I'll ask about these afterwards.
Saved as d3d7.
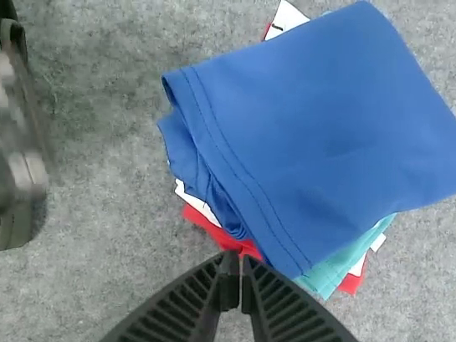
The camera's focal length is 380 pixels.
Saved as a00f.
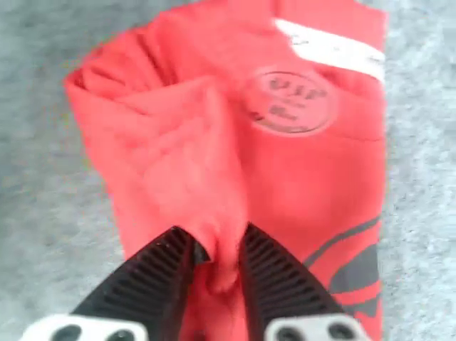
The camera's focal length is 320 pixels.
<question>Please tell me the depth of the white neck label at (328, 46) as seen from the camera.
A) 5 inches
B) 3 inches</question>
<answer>A</answer>
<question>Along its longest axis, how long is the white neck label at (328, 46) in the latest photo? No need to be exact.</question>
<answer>2 inches.</answer>
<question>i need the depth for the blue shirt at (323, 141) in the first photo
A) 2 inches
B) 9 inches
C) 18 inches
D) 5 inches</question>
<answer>B</answer>
